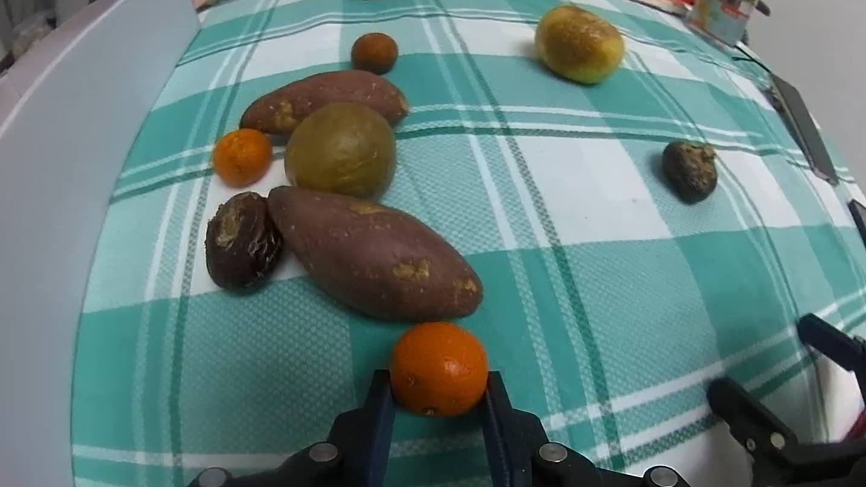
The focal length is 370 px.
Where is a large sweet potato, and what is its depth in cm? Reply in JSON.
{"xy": [373, 255], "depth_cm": 11.8}
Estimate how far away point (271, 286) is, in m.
0.148
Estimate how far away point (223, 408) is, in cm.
12.2
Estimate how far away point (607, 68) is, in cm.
20.8
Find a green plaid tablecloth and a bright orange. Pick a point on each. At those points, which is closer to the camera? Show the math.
Green plaid tablecloth: at (589, 261), depth ≈ 15.9 cm
Bright orange: at (439, 363), depth ≈ 10.5 cm
Compare the depths: 10.5 < 15.9
Closer to the camera: bright orange
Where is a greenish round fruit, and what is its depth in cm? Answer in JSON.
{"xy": [339, 150], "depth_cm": 13.2}
